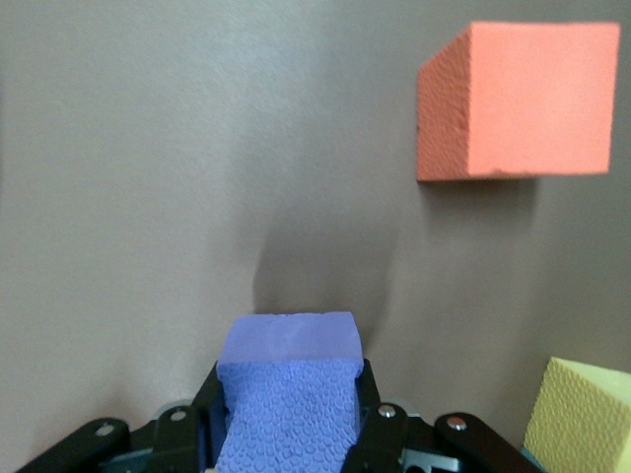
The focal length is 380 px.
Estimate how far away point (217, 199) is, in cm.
20.3
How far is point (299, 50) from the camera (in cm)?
19.7
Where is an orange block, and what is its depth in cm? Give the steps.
Pixel: (513, 99)
Opposite edges: (517, 176), (518, 23)
Apparent size = sqrt((518 - 517)**2 + (176 - 23)**2) = 153 px
Physical size ~ 5.9 cm
Depth = focal length * physical size / apparent size = 380 * 5.9 / 153 = 14.7 cm
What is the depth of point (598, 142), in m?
0.155
